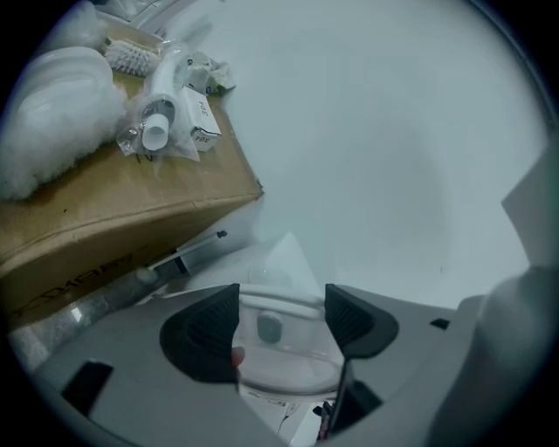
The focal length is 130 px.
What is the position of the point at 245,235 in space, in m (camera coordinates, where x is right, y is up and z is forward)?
(-0.105, -0.036, 0.395)

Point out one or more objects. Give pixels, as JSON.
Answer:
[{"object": "cardboard box", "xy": [132, 200]}, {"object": "wall", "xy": [393, 132]}]

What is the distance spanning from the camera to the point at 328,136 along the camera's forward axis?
0.26 m

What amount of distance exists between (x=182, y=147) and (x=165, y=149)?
22 mm

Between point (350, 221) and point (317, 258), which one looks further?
point (317, 258)

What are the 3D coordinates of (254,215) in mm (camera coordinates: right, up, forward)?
(-72, 24, 366)

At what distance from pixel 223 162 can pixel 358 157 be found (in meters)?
0.29

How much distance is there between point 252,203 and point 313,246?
20.0 cm

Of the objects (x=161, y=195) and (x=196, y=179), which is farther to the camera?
(x=196, y=179)

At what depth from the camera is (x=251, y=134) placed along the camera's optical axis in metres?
0.31

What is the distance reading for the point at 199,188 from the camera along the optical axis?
6.96 inches

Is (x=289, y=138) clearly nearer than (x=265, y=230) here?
Yes

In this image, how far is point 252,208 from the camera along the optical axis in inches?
14.30

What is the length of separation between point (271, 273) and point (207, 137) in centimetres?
23.3

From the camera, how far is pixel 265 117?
11.24 inches

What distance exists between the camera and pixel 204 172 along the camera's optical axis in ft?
0.64

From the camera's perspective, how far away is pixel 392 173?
230 mm

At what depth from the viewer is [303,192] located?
1.010ft
